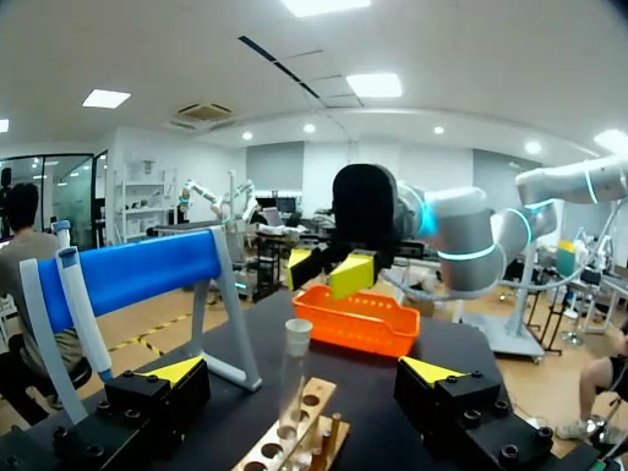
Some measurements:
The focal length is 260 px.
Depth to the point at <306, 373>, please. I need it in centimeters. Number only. 44.0
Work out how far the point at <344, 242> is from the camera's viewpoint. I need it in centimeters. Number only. 27.5
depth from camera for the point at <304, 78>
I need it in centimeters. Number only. 279.4
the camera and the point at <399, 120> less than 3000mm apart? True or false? False
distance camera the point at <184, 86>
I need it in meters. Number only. 2.634
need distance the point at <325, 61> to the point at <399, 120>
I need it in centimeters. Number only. 186.4
